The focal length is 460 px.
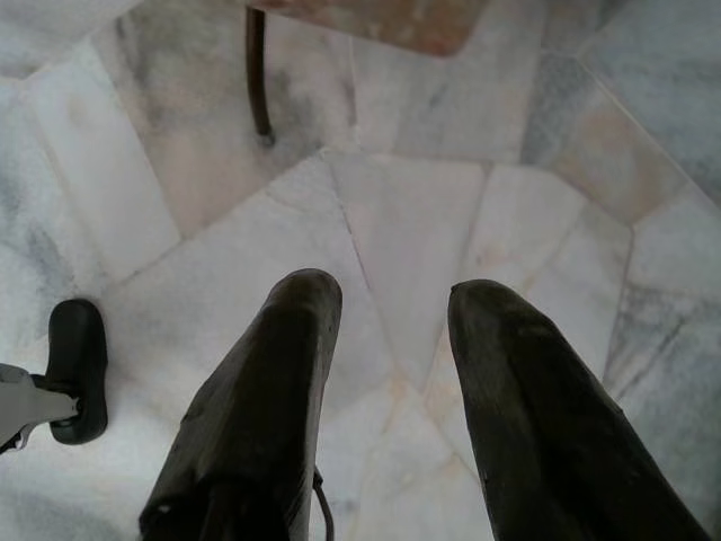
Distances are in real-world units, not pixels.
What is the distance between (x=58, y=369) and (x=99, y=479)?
0.561ft

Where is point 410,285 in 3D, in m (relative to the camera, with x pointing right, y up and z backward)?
(0.075, -0.028, -0.658)

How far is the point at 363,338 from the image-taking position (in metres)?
0.655

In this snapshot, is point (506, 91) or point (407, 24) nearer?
point (407, 24)

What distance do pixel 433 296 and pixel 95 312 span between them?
1.547ft

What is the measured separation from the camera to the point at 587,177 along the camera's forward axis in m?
0.671

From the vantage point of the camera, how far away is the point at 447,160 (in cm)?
66.0

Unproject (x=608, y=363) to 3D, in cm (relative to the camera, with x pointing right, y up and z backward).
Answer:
(37.5, -14.5, -67.6)

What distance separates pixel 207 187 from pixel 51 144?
0.225 m

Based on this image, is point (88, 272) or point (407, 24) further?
point (88, 272)

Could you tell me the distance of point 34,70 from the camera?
0.633 m

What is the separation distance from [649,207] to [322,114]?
0.506 metres

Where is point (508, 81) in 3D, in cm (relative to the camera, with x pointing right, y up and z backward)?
(22.1, 27.2, -66.6)

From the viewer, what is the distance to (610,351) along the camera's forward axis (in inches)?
26.60

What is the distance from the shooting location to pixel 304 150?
2.133ft

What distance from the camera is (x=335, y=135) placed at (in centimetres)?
65.2

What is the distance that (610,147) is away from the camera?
0.673 meters

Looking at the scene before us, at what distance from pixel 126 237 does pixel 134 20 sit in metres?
0.307

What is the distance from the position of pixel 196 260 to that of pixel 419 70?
0.422 metres

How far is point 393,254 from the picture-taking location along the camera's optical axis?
0.657 meters

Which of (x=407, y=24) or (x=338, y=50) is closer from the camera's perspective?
(x=407, y=24)
